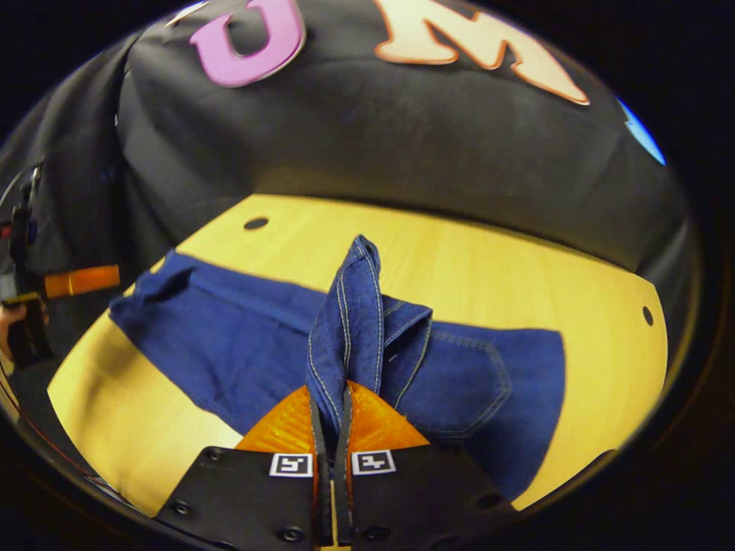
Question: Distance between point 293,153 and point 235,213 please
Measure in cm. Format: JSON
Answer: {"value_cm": 19.1}

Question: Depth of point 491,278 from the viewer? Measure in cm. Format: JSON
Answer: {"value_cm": 31.1}

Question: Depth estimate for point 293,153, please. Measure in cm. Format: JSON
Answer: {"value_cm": 38.5}

